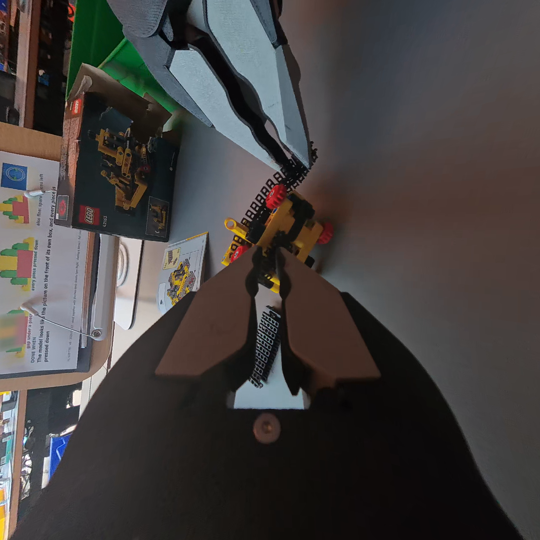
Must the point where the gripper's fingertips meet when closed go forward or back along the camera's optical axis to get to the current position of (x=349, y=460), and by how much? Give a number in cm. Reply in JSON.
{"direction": "back", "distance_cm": 10.7}

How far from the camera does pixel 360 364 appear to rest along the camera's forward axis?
2.65 inches

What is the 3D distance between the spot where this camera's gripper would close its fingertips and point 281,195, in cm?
3.6

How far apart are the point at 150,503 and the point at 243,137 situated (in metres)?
0.175

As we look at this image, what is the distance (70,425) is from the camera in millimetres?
1635

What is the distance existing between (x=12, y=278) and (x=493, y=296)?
48.5 cm

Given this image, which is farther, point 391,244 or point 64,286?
point 64,286

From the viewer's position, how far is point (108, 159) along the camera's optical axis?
0.264m

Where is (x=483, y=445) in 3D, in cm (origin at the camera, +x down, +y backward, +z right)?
(9.8, -12.6, 11.8)

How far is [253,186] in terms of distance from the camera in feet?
0.798

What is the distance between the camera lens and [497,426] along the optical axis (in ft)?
0.403

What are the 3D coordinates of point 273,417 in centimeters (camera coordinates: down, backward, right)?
(3.4, -5.2, 0.1)

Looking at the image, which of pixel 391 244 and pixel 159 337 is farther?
pixel 391 244

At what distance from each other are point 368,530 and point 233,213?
25.6 cm

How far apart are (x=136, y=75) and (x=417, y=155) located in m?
0.327

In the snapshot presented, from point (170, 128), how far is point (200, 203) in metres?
0.164

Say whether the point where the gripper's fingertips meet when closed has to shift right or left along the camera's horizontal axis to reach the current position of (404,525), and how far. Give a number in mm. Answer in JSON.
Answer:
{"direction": "right", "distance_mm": 23}

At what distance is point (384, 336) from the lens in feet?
0.249

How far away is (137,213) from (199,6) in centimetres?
23.4

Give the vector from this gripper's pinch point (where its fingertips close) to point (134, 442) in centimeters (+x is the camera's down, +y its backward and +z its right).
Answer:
(5.1, 10.5, -2.8)

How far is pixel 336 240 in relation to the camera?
184 mm

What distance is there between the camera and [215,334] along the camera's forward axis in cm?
7.6

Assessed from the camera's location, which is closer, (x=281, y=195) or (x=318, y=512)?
(x=318, y=512)

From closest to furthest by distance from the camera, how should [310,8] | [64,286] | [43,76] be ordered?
[310,8] → [64,286] → [43,76]

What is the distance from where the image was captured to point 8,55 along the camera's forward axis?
10.896 ft

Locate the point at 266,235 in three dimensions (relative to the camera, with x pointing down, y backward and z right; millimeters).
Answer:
(-23, -151, -3)

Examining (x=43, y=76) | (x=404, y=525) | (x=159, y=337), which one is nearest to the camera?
(x=404, y=525)
